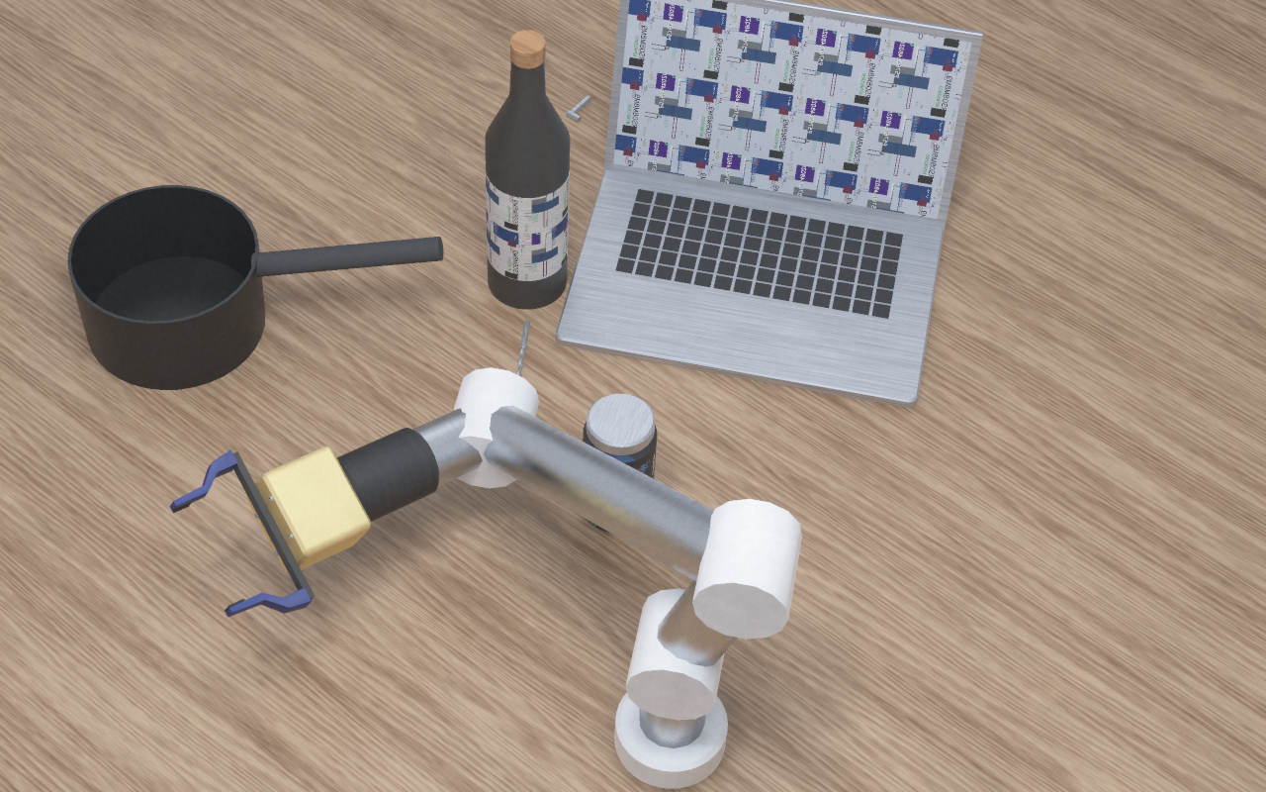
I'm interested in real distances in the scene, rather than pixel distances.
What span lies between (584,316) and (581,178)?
193mm

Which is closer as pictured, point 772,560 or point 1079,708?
point 772,560

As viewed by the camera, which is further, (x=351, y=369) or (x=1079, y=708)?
(x=351, y=369)

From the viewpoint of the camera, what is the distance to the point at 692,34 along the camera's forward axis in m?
2.113

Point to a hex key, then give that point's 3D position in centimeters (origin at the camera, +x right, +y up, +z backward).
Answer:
(578, 108), at (-5.6, 29.3, -227.5)

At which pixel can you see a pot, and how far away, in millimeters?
(186, 275), 2113 millimeters

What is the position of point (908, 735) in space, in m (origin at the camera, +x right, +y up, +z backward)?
(0.226, -0.278, -1.830)

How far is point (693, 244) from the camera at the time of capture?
215.2 cm

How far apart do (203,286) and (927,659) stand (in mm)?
765

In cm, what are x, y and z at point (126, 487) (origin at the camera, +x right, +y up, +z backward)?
(-44.5, -8.0, -195.9)

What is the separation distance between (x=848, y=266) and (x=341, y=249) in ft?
1.605

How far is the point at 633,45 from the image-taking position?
2.130 m

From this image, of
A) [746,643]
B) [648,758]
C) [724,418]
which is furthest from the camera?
[724,418]

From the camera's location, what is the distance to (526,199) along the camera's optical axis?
1.993 meters

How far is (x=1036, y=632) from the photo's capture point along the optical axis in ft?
6.231

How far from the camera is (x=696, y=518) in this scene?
5.375ft

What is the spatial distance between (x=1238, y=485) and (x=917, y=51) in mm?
495

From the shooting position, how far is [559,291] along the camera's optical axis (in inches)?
83.16

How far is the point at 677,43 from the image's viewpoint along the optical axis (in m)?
2.121
